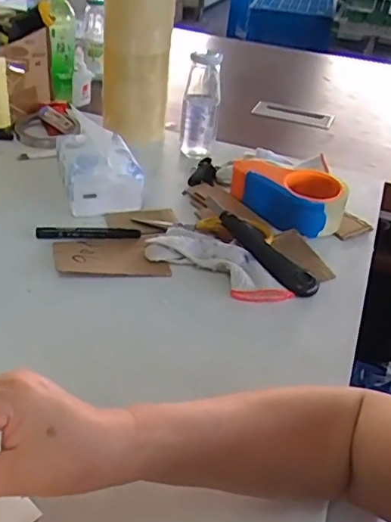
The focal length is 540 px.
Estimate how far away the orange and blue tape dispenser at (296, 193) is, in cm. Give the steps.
Endpoints: (231, 183), (345, 210)
Physical span: about 16.2 cm
Apparent span = sqrt((345 - 231)^2 + (210 - 183)^2) = 117 px
Distance from the camera = focal length * physical span / apparent span = 540 * 16.2 / 117 = 74.8 cm
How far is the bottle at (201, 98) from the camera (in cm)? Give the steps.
Endpoints: (207, 49), (194, 159)
Physical span: about 18.2 cm
Apparent span = sqrt((207 - 194)^2 + (159 - 49)^2) = 111 px
Distance from the camera = focal length * physical span / apparent span = 540 * 18.2 / 111 = 88.5 cm
